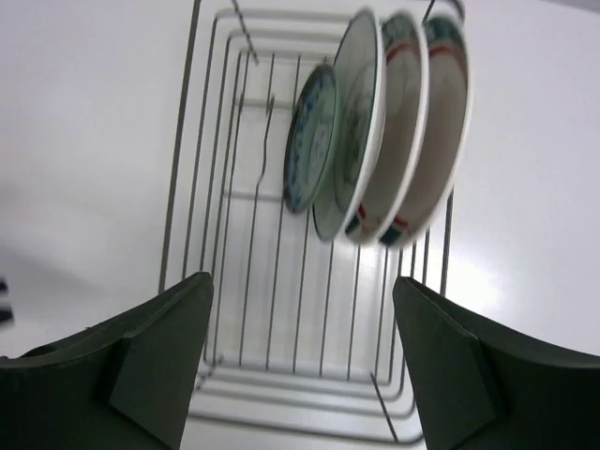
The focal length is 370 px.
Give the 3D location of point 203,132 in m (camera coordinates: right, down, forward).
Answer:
(-0.126, -0.118, 0.450)

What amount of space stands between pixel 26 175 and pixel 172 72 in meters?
0.225

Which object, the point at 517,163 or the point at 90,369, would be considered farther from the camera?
the point at 517,163

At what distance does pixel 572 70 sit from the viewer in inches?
16.87

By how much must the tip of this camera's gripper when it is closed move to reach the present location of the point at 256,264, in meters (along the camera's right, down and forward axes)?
(-0.057, 0.020, 0.288)

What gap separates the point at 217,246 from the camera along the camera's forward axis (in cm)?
44.2

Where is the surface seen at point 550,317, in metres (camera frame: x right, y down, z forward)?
(0.277, 0.100, 0.415)

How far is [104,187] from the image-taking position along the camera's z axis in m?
0.452

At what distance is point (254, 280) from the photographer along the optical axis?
436 millimetres

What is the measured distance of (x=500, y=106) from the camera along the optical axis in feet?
1.412

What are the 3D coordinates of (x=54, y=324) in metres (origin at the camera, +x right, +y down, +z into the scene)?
(-0.308, 0.116, 0.445)

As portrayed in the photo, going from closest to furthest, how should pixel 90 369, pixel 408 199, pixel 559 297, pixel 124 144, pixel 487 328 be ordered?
1. pixel 90 369
2. pixel 487 328
3. pixel 408 199
4. pixel 559 297
5. pixel 124 144

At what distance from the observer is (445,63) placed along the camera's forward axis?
0.268m

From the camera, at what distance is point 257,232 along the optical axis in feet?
1.440

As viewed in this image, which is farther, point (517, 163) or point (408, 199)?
point (517, 163)

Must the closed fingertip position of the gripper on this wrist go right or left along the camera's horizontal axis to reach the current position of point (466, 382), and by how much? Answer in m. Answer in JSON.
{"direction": "right", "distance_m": 0.038}

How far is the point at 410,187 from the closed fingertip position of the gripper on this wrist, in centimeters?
18.0

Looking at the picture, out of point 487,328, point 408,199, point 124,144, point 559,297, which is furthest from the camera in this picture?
point 124,144

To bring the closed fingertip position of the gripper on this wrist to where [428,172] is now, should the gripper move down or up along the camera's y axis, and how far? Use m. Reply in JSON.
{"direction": "up", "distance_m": 0.064}

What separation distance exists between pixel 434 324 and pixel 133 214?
0.429m

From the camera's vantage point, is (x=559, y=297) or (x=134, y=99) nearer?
(x=559, y=297)

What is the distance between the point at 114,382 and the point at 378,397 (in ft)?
1.303

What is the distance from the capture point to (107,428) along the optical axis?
71 mm

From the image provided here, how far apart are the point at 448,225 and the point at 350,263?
12.0 cm

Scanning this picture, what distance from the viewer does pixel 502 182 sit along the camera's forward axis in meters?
0.425

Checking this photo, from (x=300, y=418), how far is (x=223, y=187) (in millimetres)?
286

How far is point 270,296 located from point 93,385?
370 millimetres
